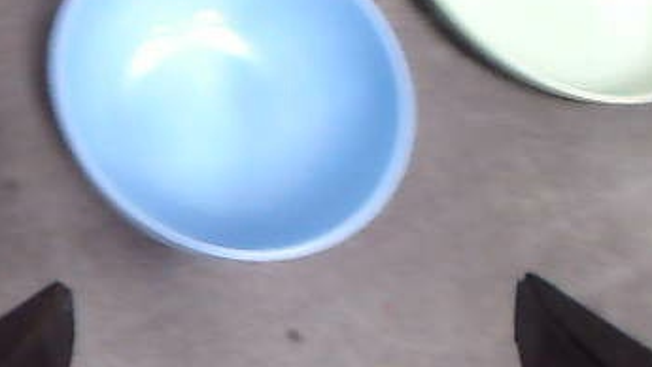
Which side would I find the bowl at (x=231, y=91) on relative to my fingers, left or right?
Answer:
Hmm, left.
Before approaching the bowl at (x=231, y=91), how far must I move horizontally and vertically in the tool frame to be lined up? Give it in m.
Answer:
Move 0.030 metres to the left and 0.056 metres down.
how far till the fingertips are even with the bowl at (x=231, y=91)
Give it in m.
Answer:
0.243 metres in the pointing direction.
